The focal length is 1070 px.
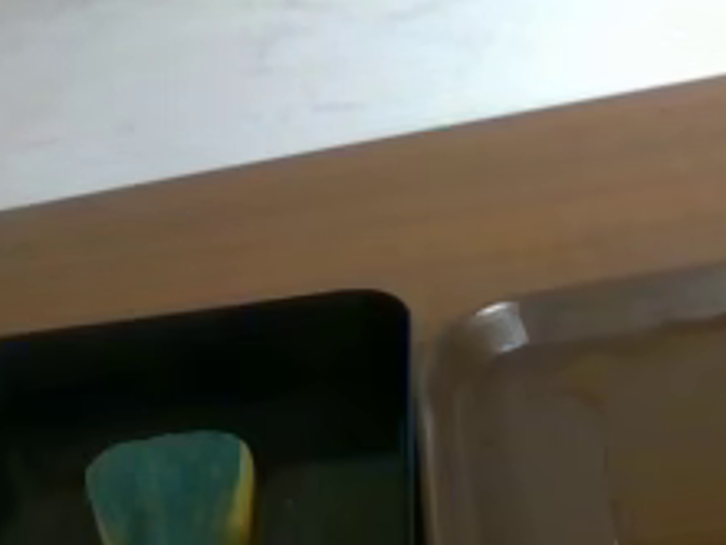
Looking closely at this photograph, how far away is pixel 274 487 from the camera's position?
14.63 inches

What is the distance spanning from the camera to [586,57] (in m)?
0.609

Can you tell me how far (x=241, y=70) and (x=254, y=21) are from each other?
3.0 cm

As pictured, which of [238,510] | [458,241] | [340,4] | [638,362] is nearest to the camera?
[238,510]

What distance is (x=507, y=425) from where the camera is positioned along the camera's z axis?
38.0 cm

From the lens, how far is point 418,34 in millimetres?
601

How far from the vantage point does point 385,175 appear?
58.0 centimetres

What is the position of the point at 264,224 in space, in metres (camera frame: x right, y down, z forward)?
(-0.053, -0.025, 0.559)

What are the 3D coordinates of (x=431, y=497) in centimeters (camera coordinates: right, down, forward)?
(2.1, 7.1, 34.0)

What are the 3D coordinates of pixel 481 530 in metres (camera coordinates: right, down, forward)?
(0.036, 0.081, 0.337)

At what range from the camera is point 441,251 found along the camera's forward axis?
1.641ft

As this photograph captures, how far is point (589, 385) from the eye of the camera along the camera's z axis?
391mm

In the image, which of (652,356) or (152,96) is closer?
(652,356)

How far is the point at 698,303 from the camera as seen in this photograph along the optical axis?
0.418 meters

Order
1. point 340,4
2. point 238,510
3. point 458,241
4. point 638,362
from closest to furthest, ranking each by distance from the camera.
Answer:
1. point 238,510
2. point 638,362
3. point 458,241
4. point 340,4

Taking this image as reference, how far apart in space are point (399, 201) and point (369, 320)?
0.168 meters

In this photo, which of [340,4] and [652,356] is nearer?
[652,356]

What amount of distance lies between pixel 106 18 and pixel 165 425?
0.919 feet

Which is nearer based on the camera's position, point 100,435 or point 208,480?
point 208,480

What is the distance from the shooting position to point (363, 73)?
0.612m

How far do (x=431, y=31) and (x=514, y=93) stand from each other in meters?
0.060

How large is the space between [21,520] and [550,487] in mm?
188

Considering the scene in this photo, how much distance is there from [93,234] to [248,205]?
0.293 ft
